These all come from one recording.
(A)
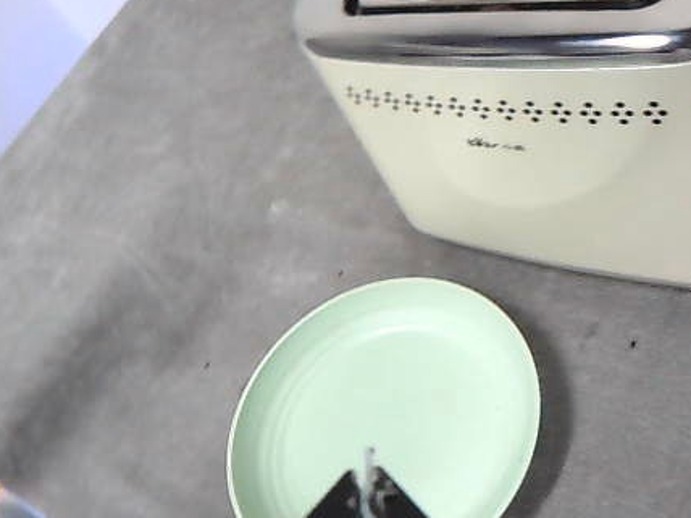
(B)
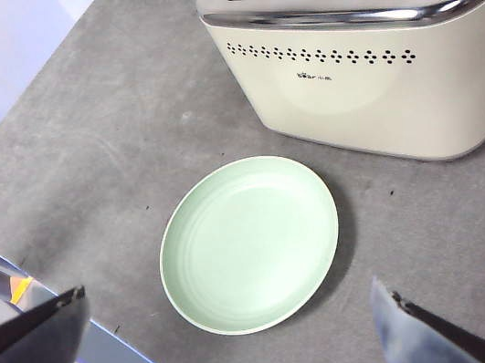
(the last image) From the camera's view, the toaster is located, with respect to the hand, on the right.
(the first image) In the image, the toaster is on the right.
